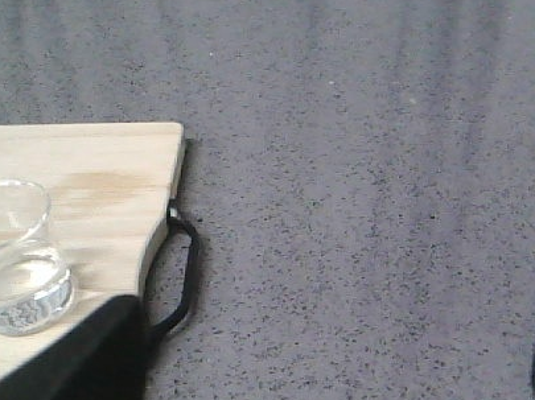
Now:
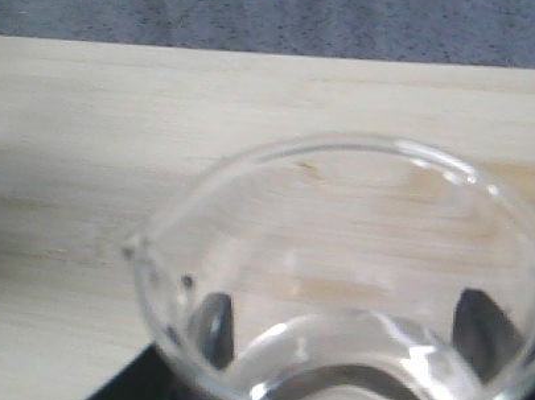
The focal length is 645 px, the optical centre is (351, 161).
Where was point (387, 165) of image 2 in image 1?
[45, 180]
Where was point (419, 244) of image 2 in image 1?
[58, 212]
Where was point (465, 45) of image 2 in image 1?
[103, 106]
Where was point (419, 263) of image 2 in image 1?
[57, 219]
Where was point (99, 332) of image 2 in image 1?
out of view
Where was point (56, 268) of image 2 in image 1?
out of view
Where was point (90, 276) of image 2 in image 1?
out of view
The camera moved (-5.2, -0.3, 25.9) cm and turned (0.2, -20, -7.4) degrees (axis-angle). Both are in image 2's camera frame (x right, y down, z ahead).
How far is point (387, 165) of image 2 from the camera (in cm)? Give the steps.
In image 1: (45, 180)
Lens distortion: small
Corrected for the turn = (45, 180) rotated by (-0.2, 20, 7.4) degrees = (290, 158)
Shift in x = 290 - 387 = -97 px
Pixels from centre = 290 - 351 = -61 px
Depth = (focal length × move right - pixels from centre × move ahead) / shift = (645 × (-5.2) - (-61) × 25.9) / (-97) = (-3354 - (-1579.9)) / (-97) = -1774.1 / (-97) = 18.3 cm
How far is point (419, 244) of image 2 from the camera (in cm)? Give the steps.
In image 1: (58, 212)
Lens distortion: small
Corrected for the turn = (58, 212) rotated by (-0.2, 20, 7.4) degrees = (297, 189)
Shift in x = 297 - 419 = -122 px
Pixels from centre = 297 - 351 = -54 px
Depth = (focal length × move right - pixels from centre × move ahead) / shift = (645 × (-5.2) - (-54) × 25.9) / (-122) = (-3354 - (-1398.6)) / (-122) = -1955.4 / (-122) = 16.0 cm
